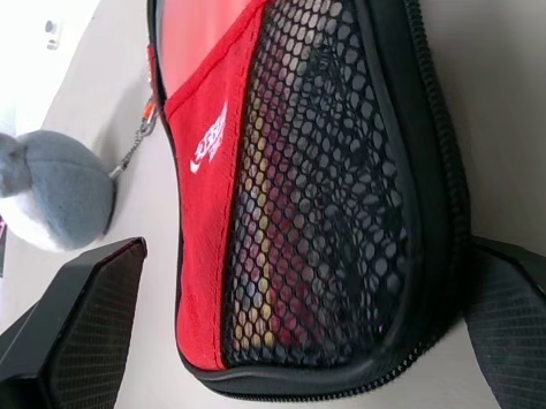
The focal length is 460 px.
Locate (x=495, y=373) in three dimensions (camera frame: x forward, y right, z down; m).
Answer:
(0.083, 0.040, 0.030)

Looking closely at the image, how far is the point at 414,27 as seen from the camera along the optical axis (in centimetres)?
9.8

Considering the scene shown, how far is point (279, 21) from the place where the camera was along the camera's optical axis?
132 millimetres

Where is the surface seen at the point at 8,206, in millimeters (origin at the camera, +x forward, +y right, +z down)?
(256, -155, 1)

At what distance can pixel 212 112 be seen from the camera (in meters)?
0.166

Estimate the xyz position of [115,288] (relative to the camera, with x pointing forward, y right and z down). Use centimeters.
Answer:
(8.3, -2.9, 1.6)

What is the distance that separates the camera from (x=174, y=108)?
7.87 inches

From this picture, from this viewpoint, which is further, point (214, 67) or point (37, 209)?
point (37, 209)

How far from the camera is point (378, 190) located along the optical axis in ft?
0.294

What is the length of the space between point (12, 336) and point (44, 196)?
0.720 feet

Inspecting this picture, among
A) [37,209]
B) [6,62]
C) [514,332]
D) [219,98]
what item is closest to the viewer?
[514,332]

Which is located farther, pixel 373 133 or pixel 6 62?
pixel 6 62

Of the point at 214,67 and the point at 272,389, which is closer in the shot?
the point at 272,389

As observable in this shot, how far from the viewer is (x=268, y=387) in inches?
4.23

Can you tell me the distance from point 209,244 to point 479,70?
88mm

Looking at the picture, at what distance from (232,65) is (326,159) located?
6.7 centimetres

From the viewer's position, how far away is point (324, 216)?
102 millimetres

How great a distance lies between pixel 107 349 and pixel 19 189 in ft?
0.695

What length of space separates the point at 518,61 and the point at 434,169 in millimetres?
41

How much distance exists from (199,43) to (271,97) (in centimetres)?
7.9

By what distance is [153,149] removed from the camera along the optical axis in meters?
0.273

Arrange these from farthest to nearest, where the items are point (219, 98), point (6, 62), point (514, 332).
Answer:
1. point (6, 62)
2. point (219, 98)
3. point (514, 332)

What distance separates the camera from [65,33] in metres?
0.516
